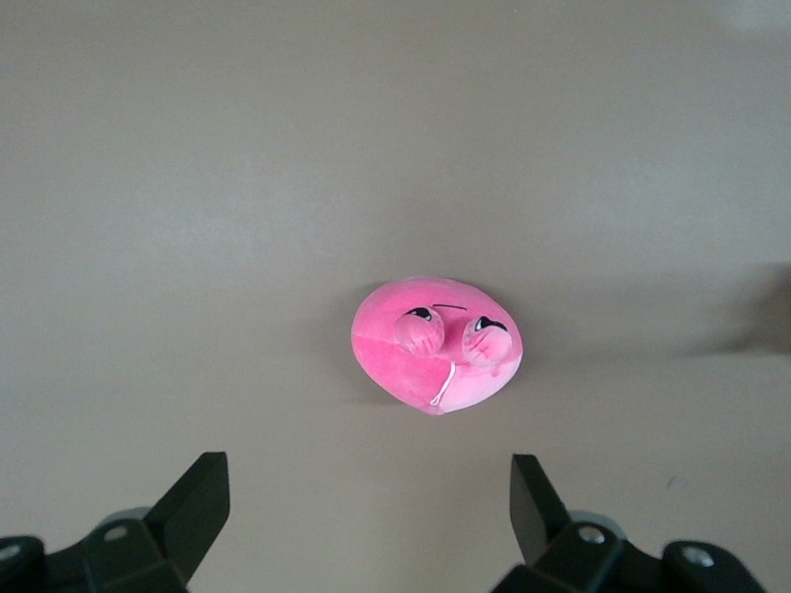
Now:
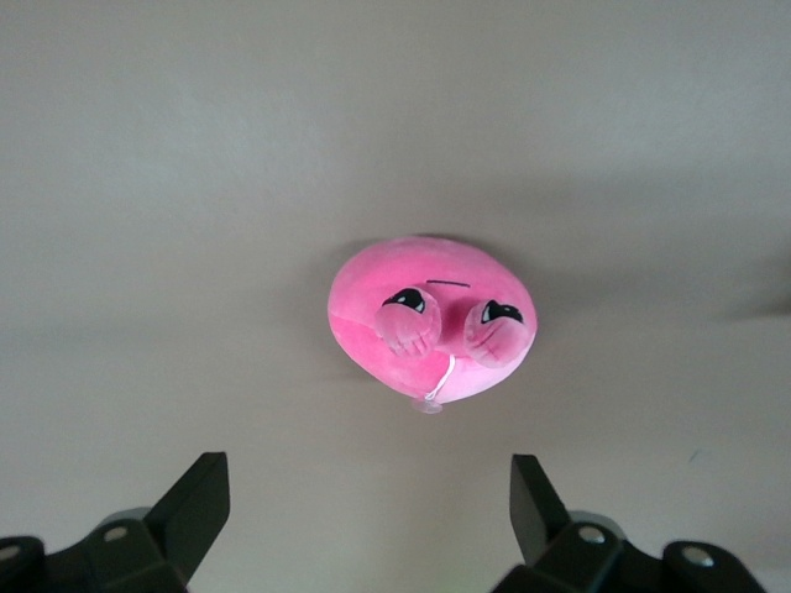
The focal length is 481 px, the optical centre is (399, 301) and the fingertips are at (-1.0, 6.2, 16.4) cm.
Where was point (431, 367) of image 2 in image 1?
[436, 374]
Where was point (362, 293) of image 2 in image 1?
[381, 315]
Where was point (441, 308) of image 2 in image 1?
[444, 322]
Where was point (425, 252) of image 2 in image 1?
[432, 284]
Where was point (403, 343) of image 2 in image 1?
[415, 342]
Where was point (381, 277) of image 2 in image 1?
[397, 302]
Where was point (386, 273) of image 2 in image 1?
[401, 299]
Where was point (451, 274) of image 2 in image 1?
[452, 300]
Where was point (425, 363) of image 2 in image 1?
[431, 371]
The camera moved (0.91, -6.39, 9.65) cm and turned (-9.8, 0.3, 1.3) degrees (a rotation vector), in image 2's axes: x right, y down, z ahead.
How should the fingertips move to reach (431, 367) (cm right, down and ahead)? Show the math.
In image 1: (436, 374)
Lens distortion: small
Corrected for the turn = (436, 374) rotated by (9.8, -0.3, -1.3) degrees = (434, 290)
Shift in y = 290 - 367 = -77 px
Pixels from centre = 290 - 301 = -11 px
Depth = (focal length * move down - pixels from centre * move ahead) / shift = (481 * (-6.39) - (-11) * 9.65) / (-77) = (-3073.59 - (-106.15)) / (-77) = -2967.44 / (-77) = 38.5 cm
Right of the camera = (x - centre x) * depth / focal length = (431 - 399) * 38.5 / 481 = 2.6 cm
Down from the camera = (y - centre y) * depth / focal length = (367 - 301) * 38.5 / 481 = 5.3 cm
Offset = (right, down, depth) - fingertips = (2.6, 5.3, 38.5) - (-1.0, 6.2, 16.4) = (3.6, -0.9, 22.1) cm
Between the fingers? no
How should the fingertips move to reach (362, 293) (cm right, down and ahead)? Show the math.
In image 1: (381, 315)
Lens distortion: small
Corrected for the turn = (381, 315) rotated by (9.8, -0.3, -1.3) degrees = (378, 233)
Shift in y = 233 - 293 = -60 px
Pixels from centre = 233 - 301 = -68 px
Depth = (focal length * move down - pixels from centre * move ahead) / shift = (481 * (-6.39) - (-68) * 9.65) / (-60) = (-3073.59 - (-656.2)) / (-60) = -2417.39 / (-60) = 40.3 cm
Right of the camera = (x - centre x) * depth / focal length = (362 - 399) * 40.3 / 481 = -3.1 cm
Down from the camera = (y - centre y) * depth / focal length = (293 - 301) * 40.3 / 481 = -0.7 cm
Offset = (right, down, depth) - fingertips = (-3.1, -0.7, 40.3) - (-1.0, 6.2, 16.4) = (-2.1, -6.9, 23.9) cm
Between the fingers? no
